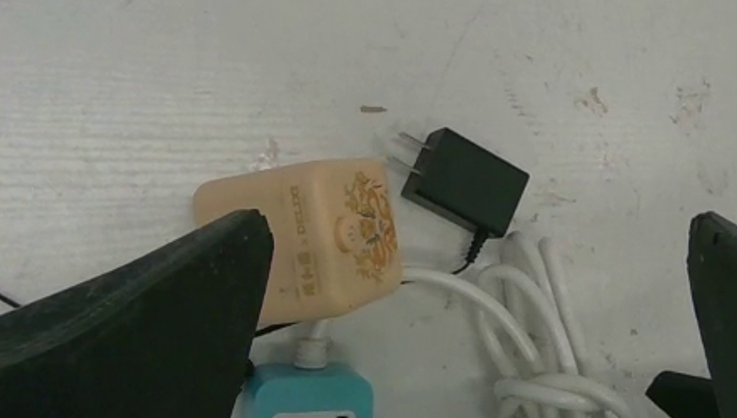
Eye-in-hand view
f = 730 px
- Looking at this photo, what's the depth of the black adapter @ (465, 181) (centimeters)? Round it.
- 33 centimeters.
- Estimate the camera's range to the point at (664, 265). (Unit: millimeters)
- 389 millimeters.
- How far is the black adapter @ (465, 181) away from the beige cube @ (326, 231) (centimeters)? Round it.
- 9 centimeters.
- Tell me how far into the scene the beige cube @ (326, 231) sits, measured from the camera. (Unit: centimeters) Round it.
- 26 centimeters.
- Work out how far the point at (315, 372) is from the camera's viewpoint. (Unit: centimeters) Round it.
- 32 centimeters.
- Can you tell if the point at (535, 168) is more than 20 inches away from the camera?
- No.
